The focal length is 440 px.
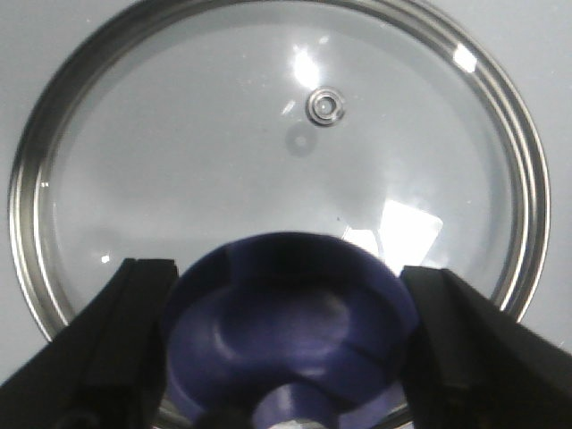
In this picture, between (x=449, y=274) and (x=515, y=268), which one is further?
(x=515, y=268)

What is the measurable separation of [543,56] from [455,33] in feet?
0.100

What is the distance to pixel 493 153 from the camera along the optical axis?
144 mm

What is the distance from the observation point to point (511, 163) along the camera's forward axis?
0.144m

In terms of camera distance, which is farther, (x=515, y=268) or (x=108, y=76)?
(x=515, y=268)

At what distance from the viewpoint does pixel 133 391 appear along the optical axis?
2.85 inches

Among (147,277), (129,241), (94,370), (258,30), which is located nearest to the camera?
(94,370)

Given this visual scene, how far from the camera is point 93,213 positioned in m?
0.148

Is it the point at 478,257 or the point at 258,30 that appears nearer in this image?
the point at 258,30

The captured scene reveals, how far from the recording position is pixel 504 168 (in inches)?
5.74

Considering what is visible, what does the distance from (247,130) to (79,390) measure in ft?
0.293

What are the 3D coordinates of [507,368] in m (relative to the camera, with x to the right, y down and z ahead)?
(0.037, 0.029, 0.075)

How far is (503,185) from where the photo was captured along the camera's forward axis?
0.148 metres

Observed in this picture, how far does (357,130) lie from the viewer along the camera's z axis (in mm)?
141

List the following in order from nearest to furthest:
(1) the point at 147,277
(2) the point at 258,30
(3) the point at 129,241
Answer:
1. (1) the point at 147,277
2. (2) the point at 258,30
3. (3) the point at 129,241

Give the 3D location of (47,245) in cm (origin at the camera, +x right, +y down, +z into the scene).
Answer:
(-8.0, 1.7, 14.9)

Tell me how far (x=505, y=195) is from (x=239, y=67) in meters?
0.097

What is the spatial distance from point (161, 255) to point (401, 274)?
8.7 centimetres

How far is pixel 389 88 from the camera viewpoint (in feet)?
0.448

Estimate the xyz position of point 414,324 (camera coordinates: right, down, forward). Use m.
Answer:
(0.027, 0.028, 0.094)

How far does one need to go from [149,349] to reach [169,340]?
14 millimetres

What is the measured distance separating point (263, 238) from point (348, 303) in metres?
0.026

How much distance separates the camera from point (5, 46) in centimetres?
12.9
